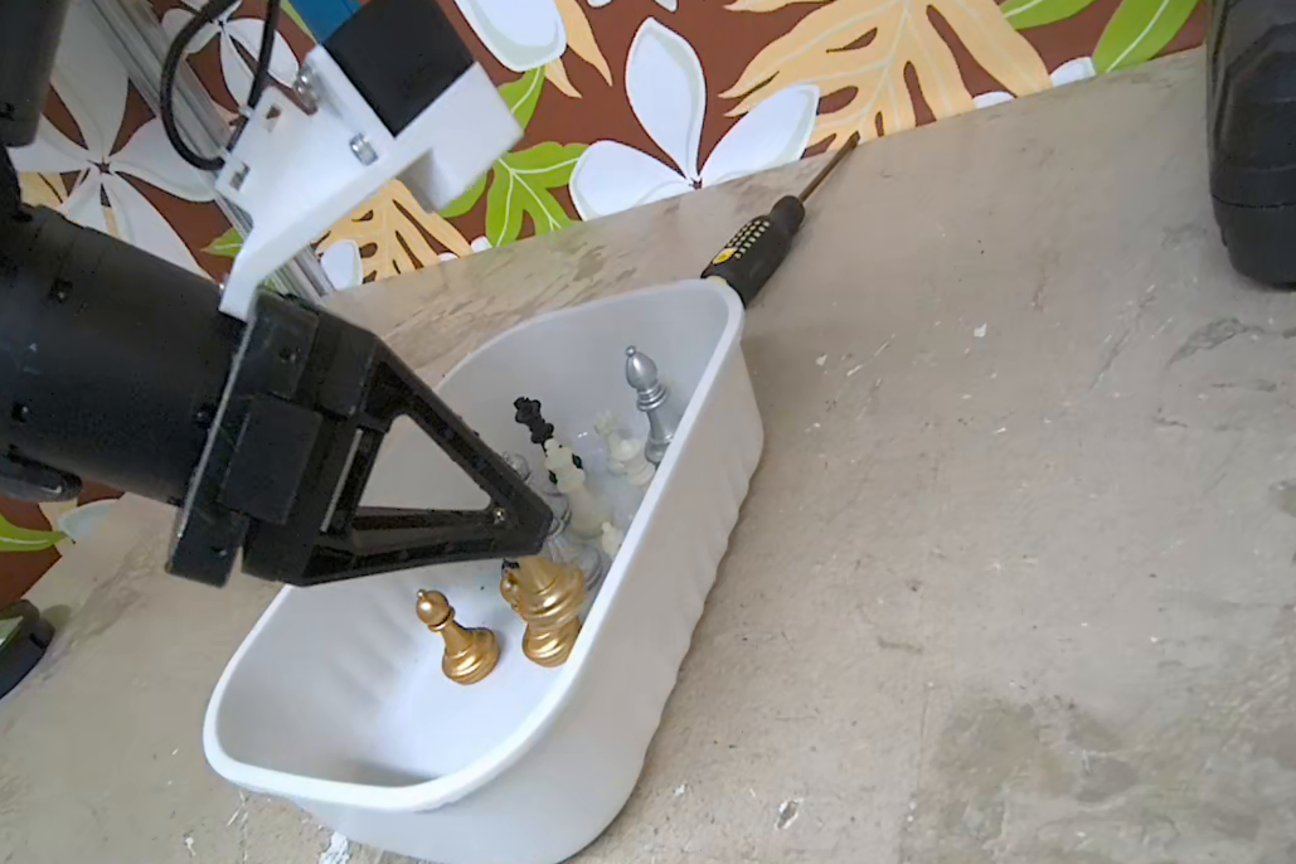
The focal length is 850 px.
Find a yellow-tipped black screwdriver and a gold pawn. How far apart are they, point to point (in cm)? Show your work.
Yellow-tipped black screwdriver: at (755, 251), depth: about 46.7 cm
Gold pawn: at (470, 644), depth: about 35.0 cm
Difference across the image: about 23.3 cm
Depth difference = 46.7 - 35.0 = 11.7 cm
Distance = sqrt(difference across the image^2 + depth difference^2) = sqrt(23.3^2 + 11.7^2) = 26.1 cm
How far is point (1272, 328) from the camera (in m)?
0.298
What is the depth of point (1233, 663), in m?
0.226
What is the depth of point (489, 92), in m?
0.226
